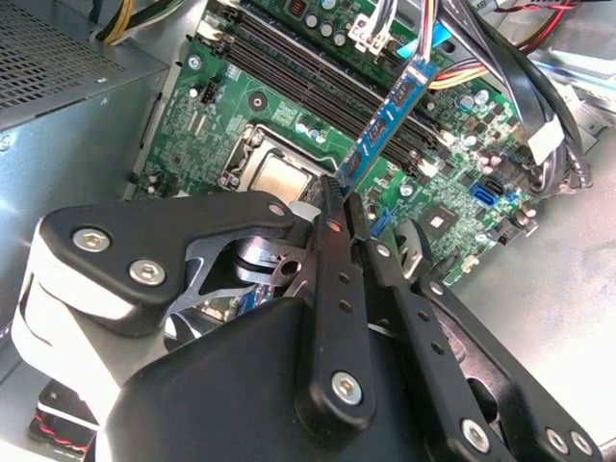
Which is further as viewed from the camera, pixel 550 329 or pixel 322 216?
pixel 550 329

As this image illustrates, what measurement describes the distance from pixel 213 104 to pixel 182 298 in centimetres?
17.7

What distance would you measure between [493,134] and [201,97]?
0.603 feet

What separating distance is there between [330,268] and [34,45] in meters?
0.18

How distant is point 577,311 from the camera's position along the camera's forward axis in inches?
7.92

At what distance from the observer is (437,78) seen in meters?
0.19

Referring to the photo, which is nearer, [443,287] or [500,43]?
[443,287]

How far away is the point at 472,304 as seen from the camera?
0.27 meters

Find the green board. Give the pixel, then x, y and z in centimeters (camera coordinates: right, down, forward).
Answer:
(222, 124), at (-5.5, -6.7, 24.8)

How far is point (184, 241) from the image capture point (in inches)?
3.41

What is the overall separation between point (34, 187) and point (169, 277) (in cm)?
12.1

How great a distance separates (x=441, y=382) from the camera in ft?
0.25

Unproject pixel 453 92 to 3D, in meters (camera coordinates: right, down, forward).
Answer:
(0.088, -0.081, 0.226)

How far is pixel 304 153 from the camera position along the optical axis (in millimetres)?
250

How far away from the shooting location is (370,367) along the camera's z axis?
7.3 centimetres

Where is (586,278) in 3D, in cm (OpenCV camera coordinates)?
(15.2, 2.8, 20.5)

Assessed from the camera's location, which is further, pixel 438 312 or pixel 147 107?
pixel 147 107

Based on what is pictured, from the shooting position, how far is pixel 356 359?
0.07 m
